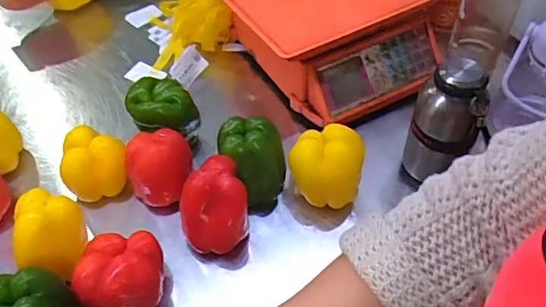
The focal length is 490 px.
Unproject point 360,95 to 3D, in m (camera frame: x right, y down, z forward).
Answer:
(0.127, -0.084, 0.710)

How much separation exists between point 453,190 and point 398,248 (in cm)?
5.5

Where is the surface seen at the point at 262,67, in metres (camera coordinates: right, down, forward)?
(-0.017, -0.139, 0.789)

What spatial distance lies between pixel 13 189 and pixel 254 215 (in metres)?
0.34

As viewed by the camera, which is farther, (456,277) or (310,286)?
(310,286)

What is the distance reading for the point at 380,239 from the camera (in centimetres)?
32.7

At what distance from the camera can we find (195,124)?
66.0cm

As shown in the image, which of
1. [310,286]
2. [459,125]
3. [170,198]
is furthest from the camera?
[170,198]

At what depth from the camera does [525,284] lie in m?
0.21

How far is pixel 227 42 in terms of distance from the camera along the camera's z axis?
0.86 m

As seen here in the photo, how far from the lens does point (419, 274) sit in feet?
1.02

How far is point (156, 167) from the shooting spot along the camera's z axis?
594 millimetres

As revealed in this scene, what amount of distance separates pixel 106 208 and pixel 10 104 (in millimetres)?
290

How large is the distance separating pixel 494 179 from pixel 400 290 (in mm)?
90

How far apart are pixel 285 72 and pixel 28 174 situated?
0.39m

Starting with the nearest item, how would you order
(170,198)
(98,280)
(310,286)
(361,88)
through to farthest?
(310,286) → (98,280) → (170,198) → (361,88)

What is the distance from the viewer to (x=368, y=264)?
1.050 feet

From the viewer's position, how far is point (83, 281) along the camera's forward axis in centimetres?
48.3

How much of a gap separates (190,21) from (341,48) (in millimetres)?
299

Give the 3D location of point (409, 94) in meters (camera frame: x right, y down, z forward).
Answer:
(0.203, -0.088, 0.727)

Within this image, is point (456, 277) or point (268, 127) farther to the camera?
point (268, 127)

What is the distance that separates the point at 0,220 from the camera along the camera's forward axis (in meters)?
0.62

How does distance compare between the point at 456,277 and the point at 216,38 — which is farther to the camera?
the point at 216,38
